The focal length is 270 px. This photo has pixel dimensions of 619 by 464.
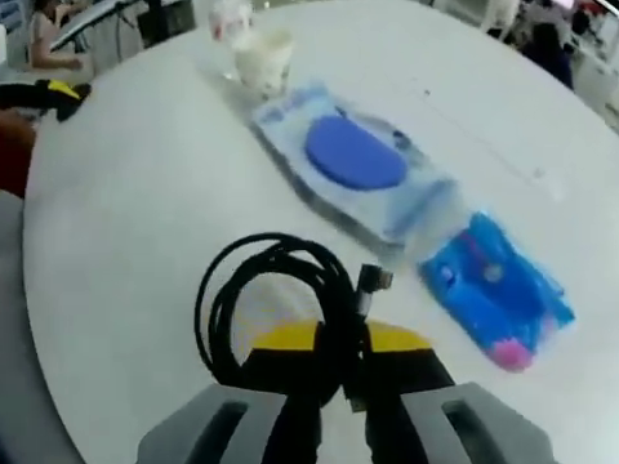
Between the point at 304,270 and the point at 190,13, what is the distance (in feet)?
6.638

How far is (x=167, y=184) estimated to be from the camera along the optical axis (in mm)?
247

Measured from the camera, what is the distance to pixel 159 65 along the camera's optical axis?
15.21 inches

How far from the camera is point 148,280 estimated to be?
0.200 metres

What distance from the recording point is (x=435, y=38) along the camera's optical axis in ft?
1.525

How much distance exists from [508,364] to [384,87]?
365 millimetres

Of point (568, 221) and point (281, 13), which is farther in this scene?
point (281, 13)

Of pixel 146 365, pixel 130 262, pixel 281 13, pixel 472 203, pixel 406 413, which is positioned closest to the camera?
pixel 406 413

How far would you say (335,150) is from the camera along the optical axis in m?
0.251

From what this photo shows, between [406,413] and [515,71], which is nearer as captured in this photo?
[406,413]

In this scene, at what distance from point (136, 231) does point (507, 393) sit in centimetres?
35.0

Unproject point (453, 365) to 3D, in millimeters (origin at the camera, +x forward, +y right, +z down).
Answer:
(167, 103, 104)

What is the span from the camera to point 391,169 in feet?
0.791

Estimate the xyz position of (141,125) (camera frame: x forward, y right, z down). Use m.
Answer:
(0.297, -0.230, -0.133)

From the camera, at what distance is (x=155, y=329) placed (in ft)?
0.592

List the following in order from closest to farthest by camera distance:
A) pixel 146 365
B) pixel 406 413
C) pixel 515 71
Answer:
pixel 406 413, pixel 146 365, pixel 515 71

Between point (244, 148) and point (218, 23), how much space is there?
0.183 metres

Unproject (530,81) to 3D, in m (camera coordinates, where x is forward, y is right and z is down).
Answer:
(0.406, 0.506, -0.340)

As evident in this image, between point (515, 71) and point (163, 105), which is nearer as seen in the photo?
point (163, 105)

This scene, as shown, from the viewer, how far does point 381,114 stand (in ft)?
0.986

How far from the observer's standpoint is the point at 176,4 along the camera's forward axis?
117.2cm

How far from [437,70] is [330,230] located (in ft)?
1.218

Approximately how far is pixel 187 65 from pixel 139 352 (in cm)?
43.7
